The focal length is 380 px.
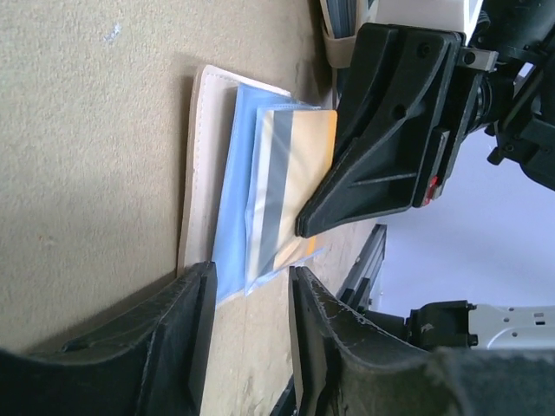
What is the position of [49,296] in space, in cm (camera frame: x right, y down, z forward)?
(-6.0, 2.4, 9.7)

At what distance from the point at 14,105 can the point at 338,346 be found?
8.8 cm

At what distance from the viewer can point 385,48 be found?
0.684ft

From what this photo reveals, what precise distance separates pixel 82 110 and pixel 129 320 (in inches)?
2.27

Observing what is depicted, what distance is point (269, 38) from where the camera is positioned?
0.200 meters

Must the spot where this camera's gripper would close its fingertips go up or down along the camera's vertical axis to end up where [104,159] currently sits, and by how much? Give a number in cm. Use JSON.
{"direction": "up", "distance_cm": 4.0}

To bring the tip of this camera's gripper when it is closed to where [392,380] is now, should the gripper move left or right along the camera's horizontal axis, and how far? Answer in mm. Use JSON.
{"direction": "right", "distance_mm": 23}

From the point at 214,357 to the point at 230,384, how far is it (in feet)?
0.100

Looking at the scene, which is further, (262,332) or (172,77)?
(262,332)

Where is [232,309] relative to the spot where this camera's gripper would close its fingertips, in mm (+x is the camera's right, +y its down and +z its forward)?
(-13, 28, 48)

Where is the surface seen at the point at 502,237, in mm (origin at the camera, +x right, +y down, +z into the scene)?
(397, 51, 664)

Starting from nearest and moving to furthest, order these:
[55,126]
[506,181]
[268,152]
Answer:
[55,126] < [268,152] < [506,181]

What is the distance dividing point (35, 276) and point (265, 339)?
0.566 ft

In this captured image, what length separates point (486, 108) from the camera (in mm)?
261

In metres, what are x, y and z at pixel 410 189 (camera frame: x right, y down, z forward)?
(0.081, -0.011, 0.229)

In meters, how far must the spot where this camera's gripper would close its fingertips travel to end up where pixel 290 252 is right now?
0.066

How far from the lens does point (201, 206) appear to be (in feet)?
0.501

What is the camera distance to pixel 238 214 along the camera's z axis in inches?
6.48

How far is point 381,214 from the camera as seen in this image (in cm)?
22.7

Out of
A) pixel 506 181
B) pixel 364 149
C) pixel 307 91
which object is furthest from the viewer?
pixel 506 181

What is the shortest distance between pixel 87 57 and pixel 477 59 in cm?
18.8

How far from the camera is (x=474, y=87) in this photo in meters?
0.211

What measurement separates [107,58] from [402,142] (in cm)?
16.7

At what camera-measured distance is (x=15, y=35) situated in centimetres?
8.2

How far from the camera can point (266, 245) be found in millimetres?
187

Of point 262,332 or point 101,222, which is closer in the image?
point 101,222
